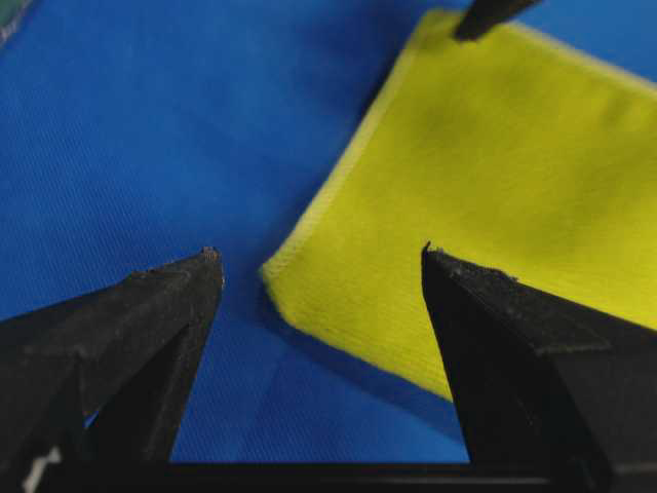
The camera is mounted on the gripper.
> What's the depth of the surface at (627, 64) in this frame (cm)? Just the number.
27.7
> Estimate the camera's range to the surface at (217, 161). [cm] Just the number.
25.0
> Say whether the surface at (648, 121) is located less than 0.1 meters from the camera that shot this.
No
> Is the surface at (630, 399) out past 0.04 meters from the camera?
Yes
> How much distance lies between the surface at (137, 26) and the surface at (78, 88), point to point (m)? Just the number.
0.038
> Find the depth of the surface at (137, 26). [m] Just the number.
0.276
